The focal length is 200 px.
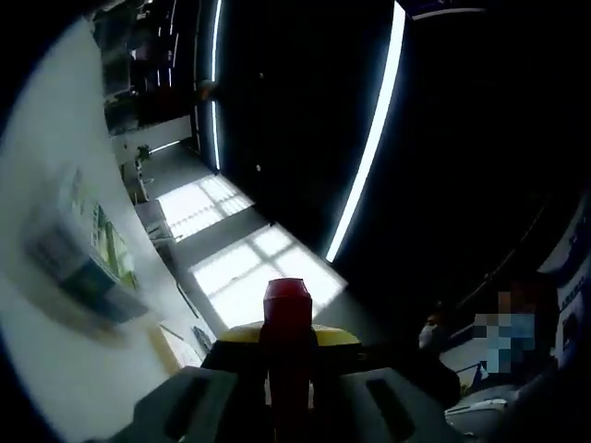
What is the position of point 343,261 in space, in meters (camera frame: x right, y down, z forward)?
(0.840, 0.461, 3.172)

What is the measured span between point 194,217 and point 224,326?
2.354 m

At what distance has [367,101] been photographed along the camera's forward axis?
1.702 metres

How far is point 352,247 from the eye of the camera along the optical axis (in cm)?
292.1

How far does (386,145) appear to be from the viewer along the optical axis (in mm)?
1816

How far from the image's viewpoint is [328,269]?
10.276 feet

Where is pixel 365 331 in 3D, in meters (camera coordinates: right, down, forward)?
(1.001, 1.364, 2.364)

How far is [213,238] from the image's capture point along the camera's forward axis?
3.357 m

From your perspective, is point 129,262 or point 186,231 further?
point 186,231

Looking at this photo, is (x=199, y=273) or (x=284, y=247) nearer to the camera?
(x=199, y=273)

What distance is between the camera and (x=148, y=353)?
0.655 feet

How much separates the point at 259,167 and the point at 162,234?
2268 mm

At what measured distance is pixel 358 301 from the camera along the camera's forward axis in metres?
2.723

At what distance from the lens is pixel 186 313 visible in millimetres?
933

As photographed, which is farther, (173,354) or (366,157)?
(366,157)

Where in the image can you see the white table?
(55, 360)

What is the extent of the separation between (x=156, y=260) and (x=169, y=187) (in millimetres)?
4190

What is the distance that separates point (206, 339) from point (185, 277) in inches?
89.96
